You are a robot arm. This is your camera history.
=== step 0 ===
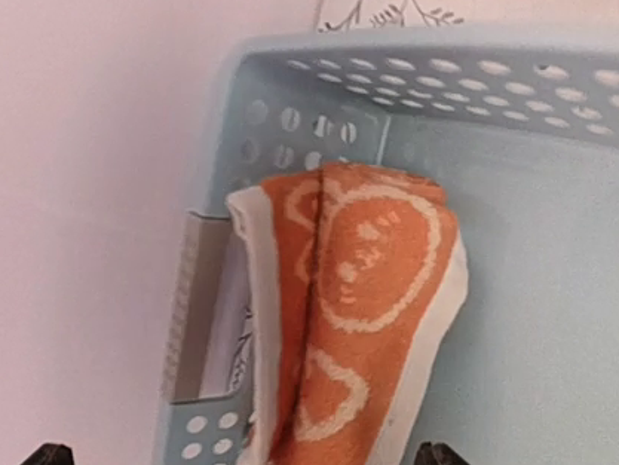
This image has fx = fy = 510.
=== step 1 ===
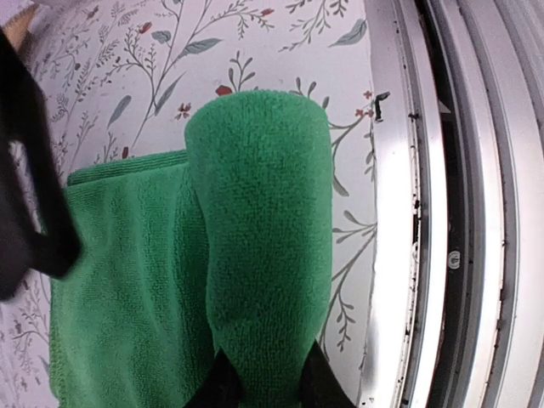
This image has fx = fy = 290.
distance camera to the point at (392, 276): 4 inches
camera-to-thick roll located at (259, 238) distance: 3 inches
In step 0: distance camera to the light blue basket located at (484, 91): 5 inches
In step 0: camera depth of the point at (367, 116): 8 inches
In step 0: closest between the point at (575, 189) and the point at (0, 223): the point at (575, 189)
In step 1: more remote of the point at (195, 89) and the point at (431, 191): the point at (195, 89)
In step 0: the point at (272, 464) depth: 7 inches
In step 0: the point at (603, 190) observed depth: 6 inches
